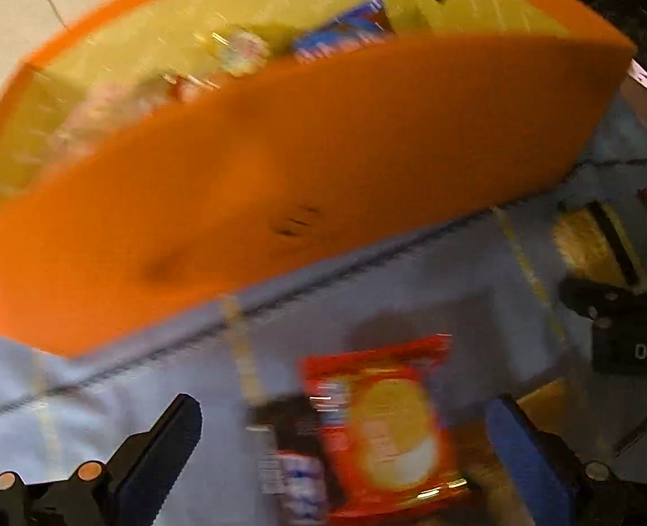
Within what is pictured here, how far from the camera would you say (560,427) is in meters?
0.115

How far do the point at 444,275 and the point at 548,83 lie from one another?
0.311 ft

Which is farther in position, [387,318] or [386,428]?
[387,318]

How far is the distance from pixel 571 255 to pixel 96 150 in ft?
0.645

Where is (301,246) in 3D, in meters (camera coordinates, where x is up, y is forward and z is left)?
(0.007, 0.144, 0.009)

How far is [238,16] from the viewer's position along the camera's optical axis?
22.3 cm

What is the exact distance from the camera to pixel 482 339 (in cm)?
13.7

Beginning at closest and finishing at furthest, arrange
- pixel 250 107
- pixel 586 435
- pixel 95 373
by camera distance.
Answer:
1. pixel 250 107
2. pixel 586 435
3. pixel 95 373

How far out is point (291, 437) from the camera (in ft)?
0.423

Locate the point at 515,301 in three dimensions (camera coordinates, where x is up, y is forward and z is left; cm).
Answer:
(-1.6, 14.1, -8.7)

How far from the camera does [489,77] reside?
3.51 inches

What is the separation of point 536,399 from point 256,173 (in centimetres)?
14.1

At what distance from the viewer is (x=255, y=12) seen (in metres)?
0.224

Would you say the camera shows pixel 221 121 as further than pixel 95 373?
No

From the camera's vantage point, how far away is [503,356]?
13.2cm

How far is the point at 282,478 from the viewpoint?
12.2 centimetres

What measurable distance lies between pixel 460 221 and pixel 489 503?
0.428 ft

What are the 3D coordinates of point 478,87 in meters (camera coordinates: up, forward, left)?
(0.057, 0.092, -0.047)

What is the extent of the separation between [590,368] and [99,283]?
217mm

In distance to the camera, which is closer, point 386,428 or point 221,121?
point 221,121

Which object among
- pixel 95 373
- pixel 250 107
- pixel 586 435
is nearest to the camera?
pixel 250 107

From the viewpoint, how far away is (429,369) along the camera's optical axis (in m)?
0.130

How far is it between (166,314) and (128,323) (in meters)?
0.021
